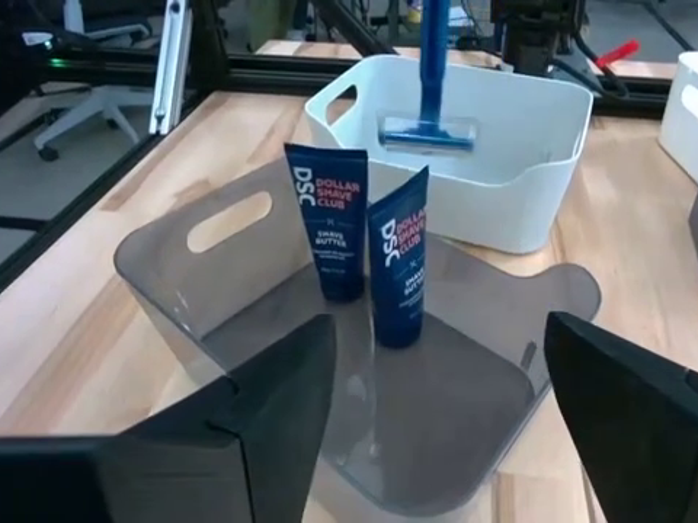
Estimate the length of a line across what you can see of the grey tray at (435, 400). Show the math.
Real span: about 20.8 cm
Opposite edges: (182, 208), (518, 432)
Apparent span = sqrt((518 - 182)^2 + (432 - 208)^2) = 404 px
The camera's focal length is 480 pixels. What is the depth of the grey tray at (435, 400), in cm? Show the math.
Distance from the camera = focal length * real span / apparent span = 480 * 20.8 / 404 = 24.7 cm
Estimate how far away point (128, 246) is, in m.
0.219
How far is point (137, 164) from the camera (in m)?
0.430
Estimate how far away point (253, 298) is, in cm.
30.1
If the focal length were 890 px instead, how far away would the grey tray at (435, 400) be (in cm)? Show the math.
Distance from the camera = focal length * real span / apparent span = 890 * 20.8 / 404 = 45.8 cm
